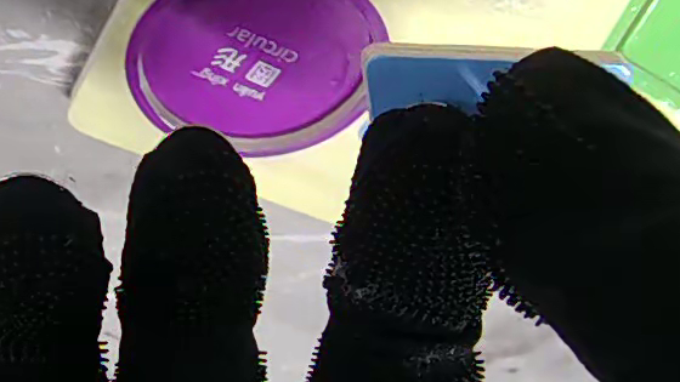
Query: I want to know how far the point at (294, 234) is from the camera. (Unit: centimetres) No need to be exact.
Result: about 19 centimeters
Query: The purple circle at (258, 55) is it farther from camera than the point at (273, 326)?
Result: no
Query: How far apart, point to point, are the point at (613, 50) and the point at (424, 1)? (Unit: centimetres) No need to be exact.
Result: about 4 centimeters
